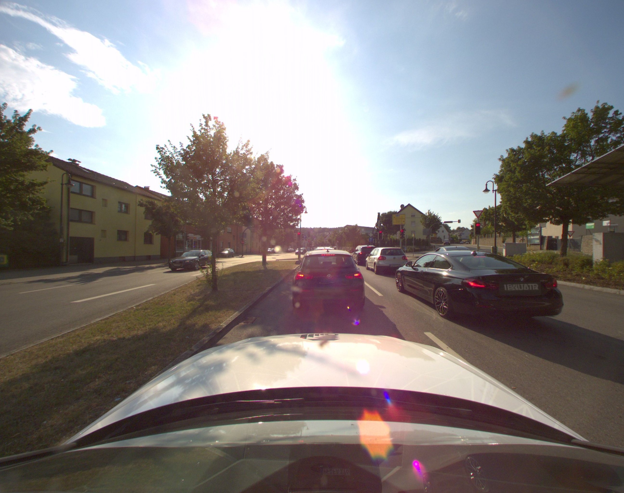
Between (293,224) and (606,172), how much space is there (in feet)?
56.6

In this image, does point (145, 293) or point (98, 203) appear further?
point (98, 203)

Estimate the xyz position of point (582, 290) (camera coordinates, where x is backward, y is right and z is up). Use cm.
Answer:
(-755, 862, -143)

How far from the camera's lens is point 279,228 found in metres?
18.4

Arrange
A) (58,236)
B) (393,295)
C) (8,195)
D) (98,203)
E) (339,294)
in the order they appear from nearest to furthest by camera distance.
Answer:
1. (339,294)
2. (393,295)
3. (8,195)
4. (58,236)
5. (98,203)

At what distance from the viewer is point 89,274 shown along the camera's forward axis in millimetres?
14553

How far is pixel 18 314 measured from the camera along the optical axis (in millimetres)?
5530

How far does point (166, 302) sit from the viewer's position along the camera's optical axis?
5.93 meters

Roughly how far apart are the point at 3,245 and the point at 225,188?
19.0m

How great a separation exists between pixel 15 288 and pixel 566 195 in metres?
26.4

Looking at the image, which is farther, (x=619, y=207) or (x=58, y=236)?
(x=58, y=236)

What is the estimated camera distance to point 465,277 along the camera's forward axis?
174 inches

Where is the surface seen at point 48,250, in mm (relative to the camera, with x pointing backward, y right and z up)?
(-16417, -18854, -358)

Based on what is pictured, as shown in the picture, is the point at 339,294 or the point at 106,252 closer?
the point at 339,294

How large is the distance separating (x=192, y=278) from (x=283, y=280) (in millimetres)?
4843

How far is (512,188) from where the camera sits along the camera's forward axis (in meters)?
13.1

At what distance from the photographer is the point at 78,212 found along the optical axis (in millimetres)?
18772

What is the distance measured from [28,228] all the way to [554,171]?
34.9m

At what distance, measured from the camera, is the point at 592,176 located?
996cm

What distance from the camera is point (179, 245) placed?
3262 cm

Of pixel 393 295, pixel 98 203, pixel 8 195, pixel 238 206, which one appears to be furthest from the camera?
pixel 98 203

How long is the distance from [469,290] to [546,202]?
13.8m

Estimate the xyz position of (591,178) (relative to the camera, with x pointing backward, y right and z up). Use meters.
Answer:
(-10.07, 11.87, 2.86)
